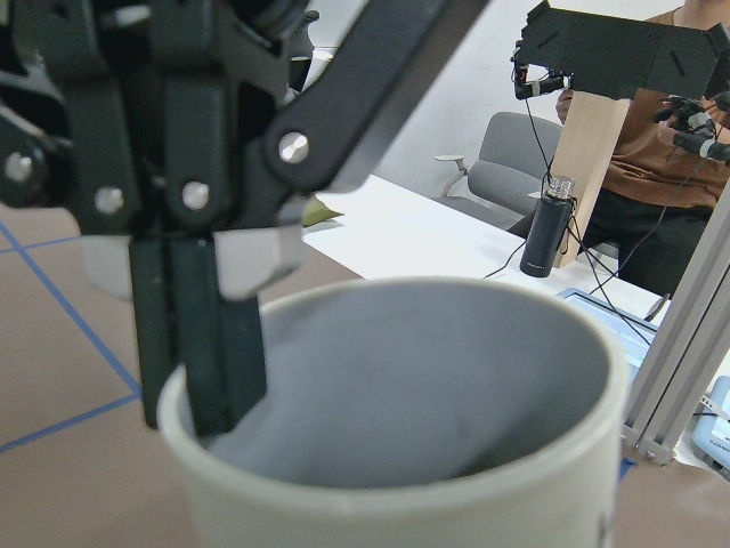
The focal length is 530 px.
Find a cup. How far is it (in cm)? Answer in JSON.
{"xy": [437, 411], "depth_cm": 14.6}
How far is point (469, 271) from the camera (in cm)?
118.0
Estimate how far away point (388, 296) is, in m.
0.143
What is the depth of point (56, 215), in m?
0.917
